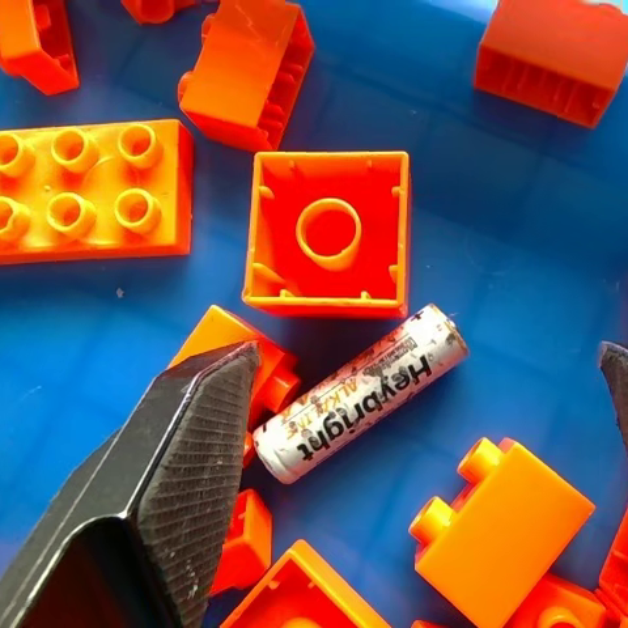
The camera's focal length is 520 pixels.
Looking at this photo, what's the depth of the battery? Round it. About 11 cm
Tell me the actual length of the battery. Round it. About 5 cm
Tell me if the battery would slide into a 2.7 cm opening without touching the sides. Yes
